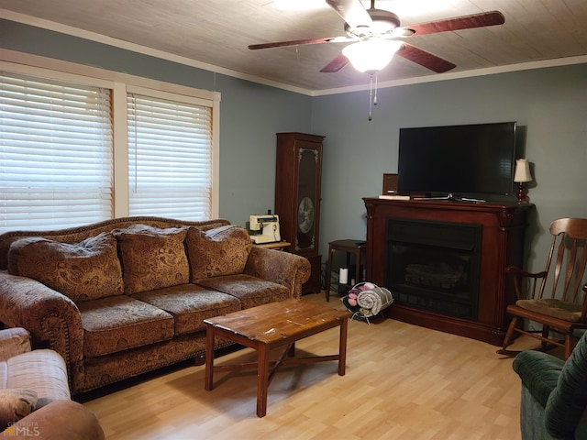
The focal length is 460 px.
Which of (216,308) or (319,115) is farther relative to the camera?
(319,115)

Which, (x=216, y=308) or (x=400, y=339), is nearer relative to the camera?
(x=216, y=308)

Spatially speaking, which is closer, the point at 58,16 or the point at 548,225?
the point at 58,16

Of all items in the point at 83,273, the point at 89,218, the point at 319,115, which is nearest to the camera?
the point at 83,273

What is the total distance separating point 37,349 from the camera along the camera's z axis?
2.29 metres

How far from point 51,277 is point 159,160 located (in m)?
1.51

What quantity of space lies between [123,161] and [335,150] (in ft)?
8.07

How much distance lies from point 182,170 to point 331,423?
8.72 ft

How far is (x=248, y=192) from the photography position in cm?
479

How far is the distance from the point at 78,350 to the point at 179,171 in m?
2.07

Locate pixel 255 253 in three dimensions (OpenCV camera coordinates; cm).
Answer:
(-33, 29, 404)

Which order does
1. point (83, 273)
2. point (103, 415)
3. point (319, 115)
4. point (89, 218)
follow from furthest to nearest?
1. point (319, 115)
2. point (89, 218)
3. point (83, 273)
4. point (103, 415)

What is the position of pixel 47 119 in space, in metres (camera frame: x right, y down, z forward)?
(-1.78, -0.73, 3.32)

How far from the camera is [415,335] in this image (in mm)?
3924

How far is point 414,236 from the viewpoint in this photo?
13.6ft

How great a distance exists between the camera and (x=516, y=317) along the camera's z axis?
11.2ft

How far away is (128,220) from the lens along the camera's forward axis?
3.65 meters

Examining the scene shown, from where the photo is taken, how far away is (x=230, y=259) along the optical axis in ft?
12.7

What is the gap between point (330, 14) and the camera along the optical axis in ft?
9.18

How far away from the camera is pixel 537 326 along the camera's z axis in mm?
3998

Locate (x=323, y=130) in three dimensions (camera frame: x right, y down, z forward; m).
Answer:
(0.35, -1.05, 5.39)

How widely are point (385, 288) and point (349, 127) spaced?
1.87 metres

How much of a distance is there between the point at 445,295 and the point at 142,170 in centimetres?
284
